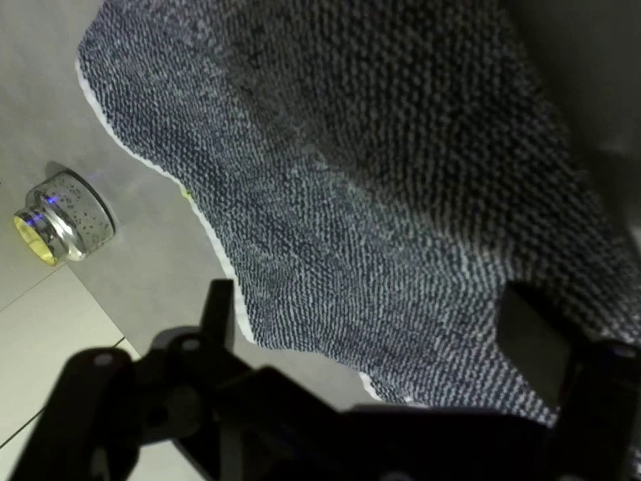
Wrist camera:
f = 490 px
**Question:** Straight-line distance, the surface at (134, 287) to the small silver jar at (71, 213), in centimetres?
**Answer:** Best guess: 13.4 centimetres.

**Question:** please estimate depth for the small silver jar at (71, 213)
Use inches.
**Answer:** I'd say 16.9 inches.

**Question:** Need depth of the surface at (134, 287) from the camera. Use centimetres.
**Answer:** It's 53.6 centimetres away.

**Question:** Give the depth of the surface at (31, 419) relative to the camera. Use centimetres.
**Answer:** It's about 171.8 centimetres away.

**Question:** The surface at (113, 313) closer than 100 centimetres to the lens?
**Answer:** yes

